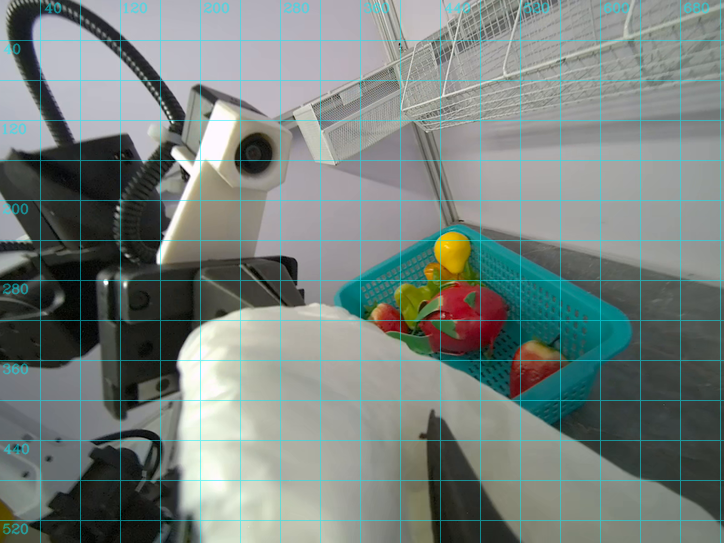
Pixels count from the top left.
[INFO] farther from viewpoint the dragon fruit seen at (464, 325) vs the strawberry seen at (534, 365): The dragon fruit.
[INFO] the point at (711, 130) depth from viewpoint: 310 millimeters.
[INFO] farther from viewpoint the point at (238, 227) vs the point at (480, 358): The point at (480, 358).
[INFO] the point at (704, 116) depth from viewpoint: 309 millimeters.
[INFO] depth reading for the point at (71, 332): 210 millimeters.
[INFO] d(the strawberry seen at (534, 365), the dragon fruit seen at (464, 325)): 91 millimeters.
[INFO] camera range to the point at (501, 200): 658 millimeters.
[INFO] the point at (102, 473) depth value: 386 millimeters.
